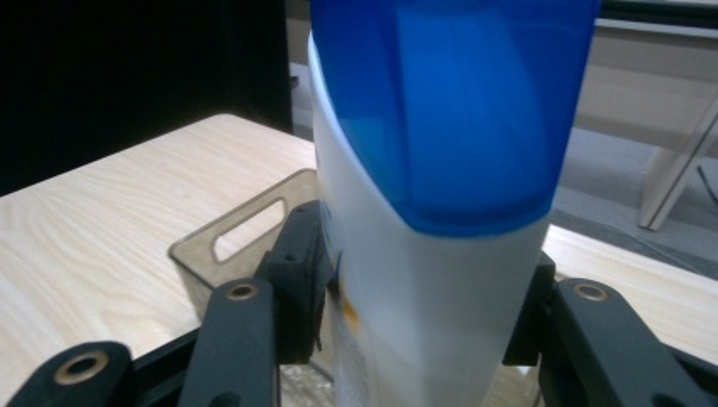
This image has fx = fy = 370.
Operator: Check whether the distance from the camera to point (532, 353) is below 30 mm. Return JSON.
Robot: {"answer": false}
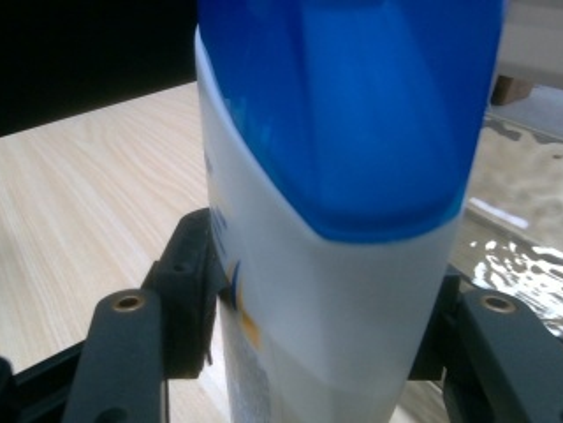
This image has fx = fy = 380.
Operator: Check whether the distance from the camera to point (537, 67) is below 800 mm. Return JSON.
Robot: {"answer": false}
